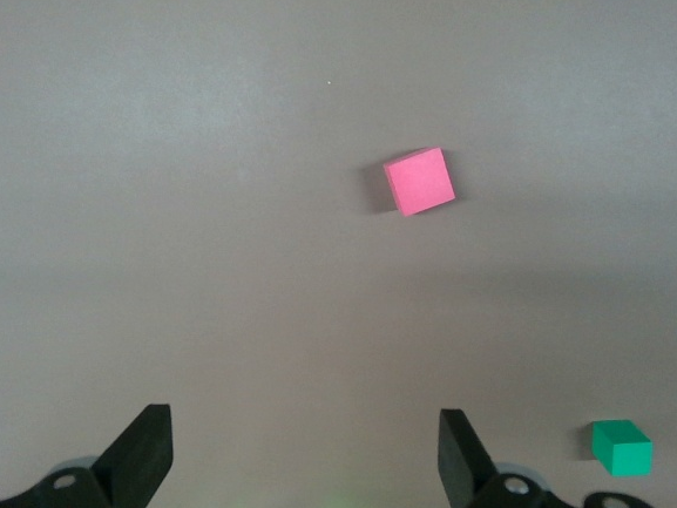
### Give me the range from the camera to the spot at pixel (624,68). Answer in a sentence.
Its depth is about 20.6 inches.

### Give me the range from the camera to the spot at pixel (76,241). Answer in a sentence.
Its depth is about 23.0 inches.

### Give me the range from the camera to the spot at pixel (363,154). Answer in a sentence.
Its depth is about 21.7 inches.

